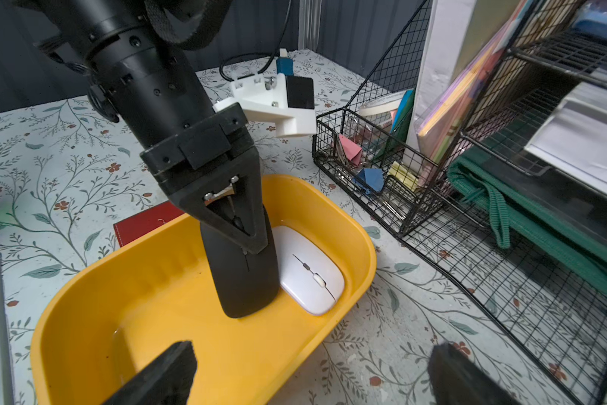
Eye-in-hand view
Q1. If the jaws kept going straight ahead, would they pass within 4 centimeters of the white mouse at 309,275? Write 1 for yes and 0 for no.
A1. 0

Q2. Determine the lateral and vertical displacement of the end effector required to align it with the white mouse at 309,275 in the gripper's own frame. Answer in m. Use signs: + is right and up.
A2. -0.007, -0.076

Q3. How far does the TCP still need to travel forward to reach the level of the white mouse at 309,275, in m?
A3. 0.136

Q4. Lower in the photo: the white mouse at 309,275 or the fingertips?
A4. the fingertips

